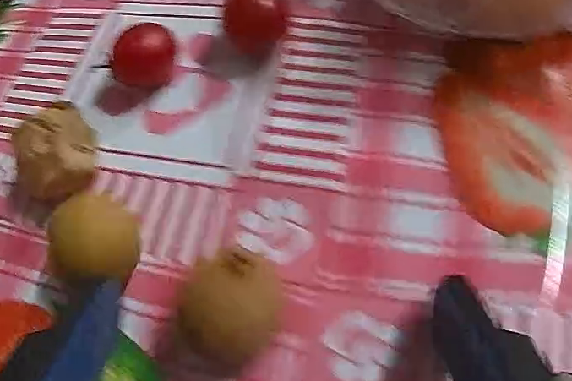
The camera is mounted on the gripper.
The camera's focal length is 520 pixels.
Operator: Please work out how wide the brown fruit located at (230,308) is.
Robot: 2.4 cm
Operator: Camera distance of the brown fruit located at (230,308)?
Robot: 10.9 cm
